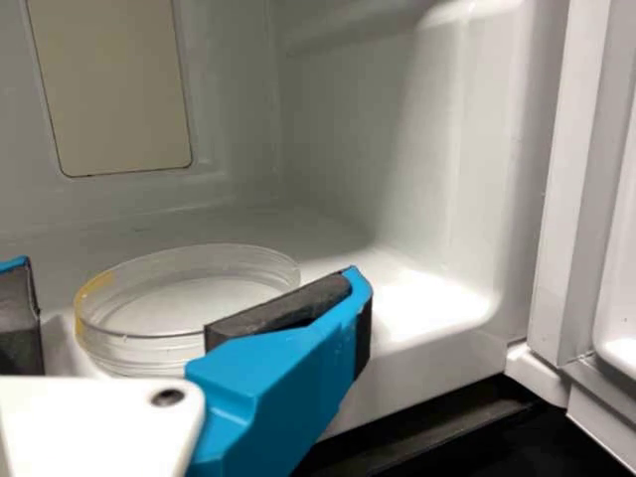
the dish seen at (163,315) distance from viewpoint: 20.7 centimetres.
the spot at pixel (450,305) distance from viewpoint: 20.9 centimetres.
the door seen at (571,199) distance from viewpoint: 16.3 centimetres.
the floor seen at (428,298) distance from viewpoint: 21.7 centimetres.
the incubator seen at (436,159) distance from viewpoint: 22.0 centimetres.
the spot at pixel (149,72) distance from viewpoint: 37.3 centimetres.
